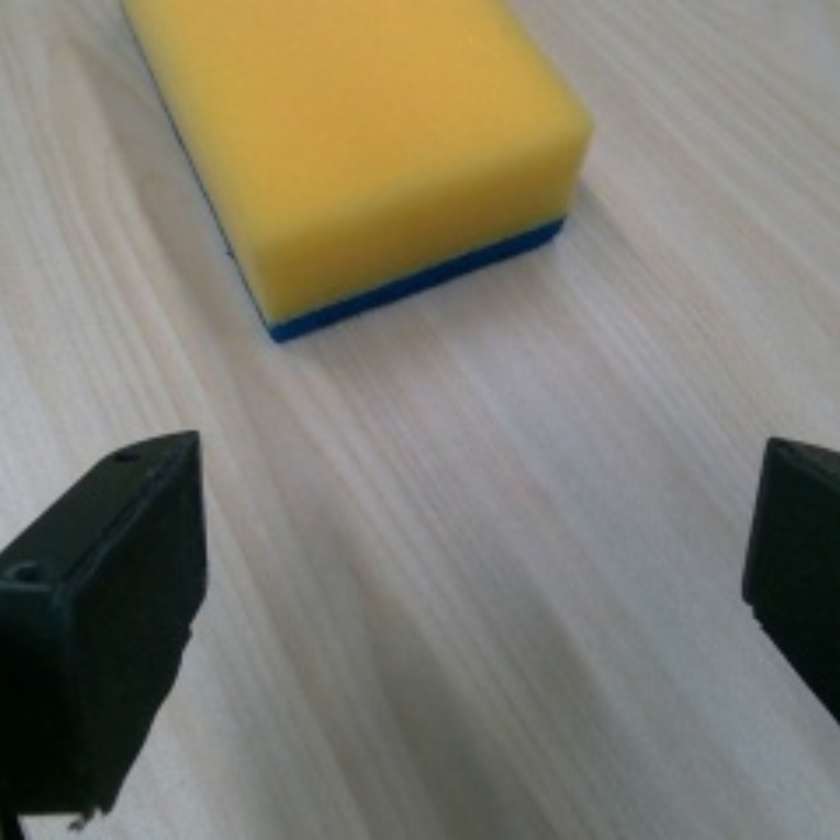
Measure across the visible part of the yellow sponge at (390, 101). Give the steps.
True span: about 6.9 cm
Edge pixels: (202, 172), (533, 48)
Span in pixels = sqrt((533 - 202)^2 + (172 - 48)^2) = 353 px
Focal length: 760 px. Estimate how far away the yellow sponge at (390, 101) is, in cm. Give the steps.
Depth = focal length * true span / span in pixels = 760 * 6.9 / 353 = 14.9 cm
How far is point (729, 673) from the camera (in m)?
0.137
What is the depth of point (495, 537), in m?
0.146
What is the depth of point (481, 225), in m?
0.153
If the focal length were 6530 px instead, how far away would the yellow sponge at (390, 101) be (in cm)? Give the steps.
Depth = focal length * true span / span in pixels = 6530 * 6.9 / 353 = 127.6 cm
